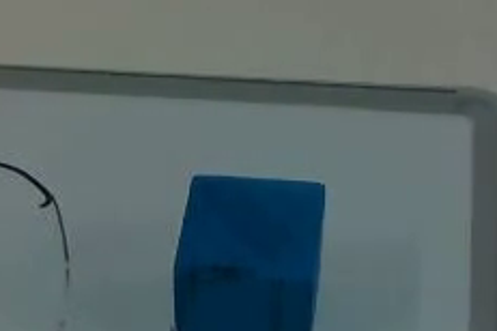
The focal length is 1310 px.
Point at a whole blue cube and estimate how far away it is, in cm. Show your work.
Position in the image: (246, 280)
Edges: (174, 267), (316, 278)
Size in pixels = √((316 - 174)² + (278 - 267)²) = 142 px
Real size ≈ 4.8 cm
Depth = focal length · real size / size in pixels = 1310 · 4.8 / 142 = 44.3 cm
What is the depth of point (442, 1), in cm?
63.3
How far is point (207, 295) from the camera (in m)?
0.45
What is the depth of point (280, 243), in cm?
44.8
